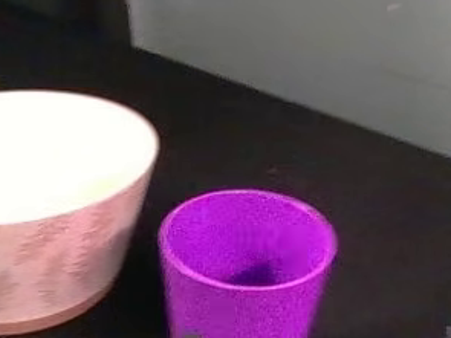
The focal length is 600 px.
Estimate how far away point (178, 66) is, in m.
0.622
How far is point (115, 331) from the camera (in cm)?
28.8
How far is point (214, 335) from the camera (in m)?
0.216
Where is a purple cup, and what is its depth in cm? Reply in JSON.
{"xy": [246, 256], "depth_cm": 27.1}
